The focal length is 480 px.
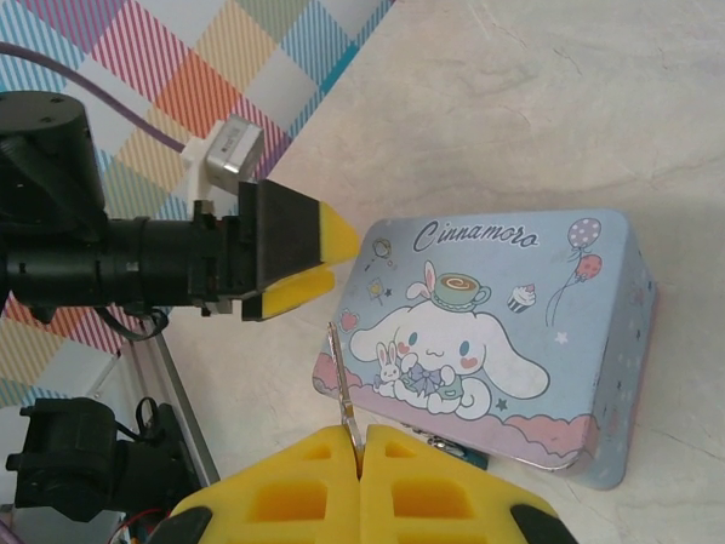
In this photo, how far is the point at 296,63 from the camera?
706mm

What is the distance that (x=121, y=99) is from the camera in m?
0.604

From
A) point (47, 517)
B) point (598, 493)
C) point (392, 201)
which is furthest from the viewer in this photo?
point (47, 517)

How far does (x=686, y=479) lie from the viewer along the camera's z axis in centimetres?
22.9

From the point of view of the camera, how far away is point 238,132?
318 millimetres

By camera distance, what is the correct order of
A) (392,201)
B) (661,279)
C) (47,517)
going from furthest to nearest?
(47,517) → (392,201) → (661,279)

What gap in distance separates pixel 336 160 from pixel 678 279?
1.292 feet

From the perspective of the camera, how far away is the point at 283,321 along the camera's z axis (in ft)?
1.614

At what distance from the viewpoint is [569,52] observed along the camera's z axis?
1.343 ft

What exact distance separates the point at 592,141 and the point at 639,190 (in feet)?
0.200

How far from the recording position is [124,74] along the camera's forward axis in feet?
1.947

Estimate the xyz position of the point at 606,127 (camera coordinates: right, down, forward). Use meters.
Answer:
(0.178, -0.105, 0.350)

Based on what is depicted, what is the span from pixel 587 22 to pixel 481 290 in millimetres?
300

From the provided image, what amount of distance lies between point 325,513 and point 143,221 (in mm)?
261

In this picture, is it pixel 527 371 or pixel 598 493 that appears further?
pixel 598 493

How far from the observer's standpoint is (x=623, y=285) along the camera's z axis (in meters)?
0.221

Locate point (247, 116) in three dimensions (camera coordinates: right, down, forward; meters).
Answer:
(-0.169, -0.229, 0.698)

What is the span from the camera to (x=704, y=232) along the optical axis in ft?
0.902

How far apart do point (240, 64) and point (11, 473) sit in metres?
0.552

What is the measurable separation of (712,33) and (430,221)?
9.32 inches

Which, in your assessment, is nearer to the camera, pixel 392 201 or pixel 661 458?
pixel 661 458

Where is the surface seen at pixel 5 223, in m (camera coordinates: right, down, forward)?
(-0.188, -0.026, 0.244)

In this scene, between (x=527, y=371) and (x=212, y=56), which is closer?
(x=527, y=371)
